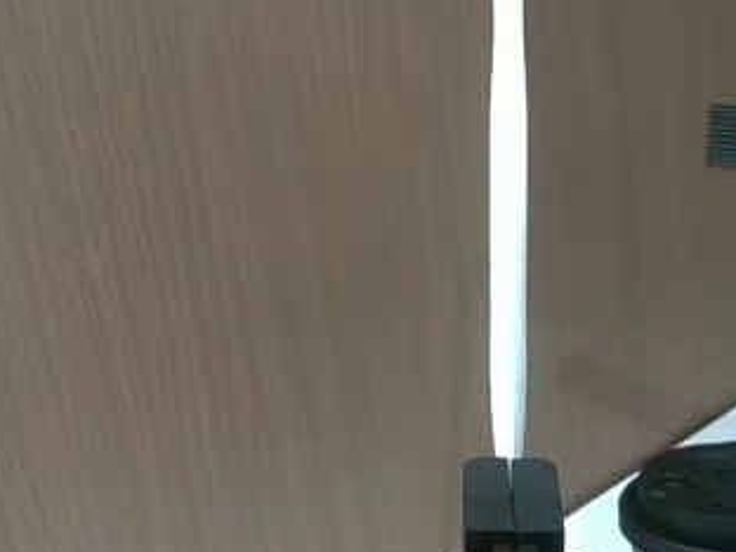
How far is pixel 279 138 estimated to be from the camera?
43.2 cm

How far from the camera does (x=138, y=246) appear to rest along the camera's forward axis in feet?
1.309

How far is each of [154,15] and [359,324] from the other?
0.581ft

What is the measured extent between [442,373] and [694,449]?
14.8 cm

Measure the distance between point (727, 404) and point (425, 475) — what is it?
31.3 cm

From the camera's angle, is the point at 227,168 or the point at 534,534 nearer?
the point at 534,534

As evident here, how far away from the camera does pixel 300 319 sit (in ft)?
1.487

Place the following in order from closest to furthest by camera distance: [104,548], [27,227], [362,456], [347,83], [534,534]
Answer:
[534,534], [27,227], [104,548], [347,83], [362,456]

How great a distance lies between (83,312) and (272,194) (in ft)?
0.324

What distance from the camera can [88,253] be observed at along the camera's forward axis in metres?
0.387

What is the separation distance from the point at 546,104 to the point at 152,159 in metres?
0.242

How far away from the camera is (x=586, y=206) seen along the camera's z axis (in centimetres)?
56.9

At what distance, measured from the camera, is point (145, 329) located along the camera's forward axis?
406mm

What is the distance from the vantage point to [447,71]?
0.486 meters

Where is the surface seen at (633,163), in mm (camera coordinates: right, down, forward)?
(173, -73, 592)

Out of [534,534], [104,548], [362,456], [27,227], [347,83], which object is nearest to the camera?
[534,534]

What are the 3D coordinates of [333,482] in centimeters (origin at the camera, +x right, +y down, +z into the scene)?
(-1.7, 10.6, 47.9)

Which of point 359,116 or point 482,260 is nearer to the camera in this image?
point 359,116

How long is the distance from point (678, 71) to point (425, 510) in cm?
33.2

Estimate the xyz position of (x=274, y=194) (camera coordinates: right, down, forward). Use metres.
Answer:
(-0.042, -0.037, 0.434)

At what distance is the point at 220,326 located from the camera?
1.402ft

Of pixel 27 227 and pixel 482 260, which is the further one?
pixel 482 260

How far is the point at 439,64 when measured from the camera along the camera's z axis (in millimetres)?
483
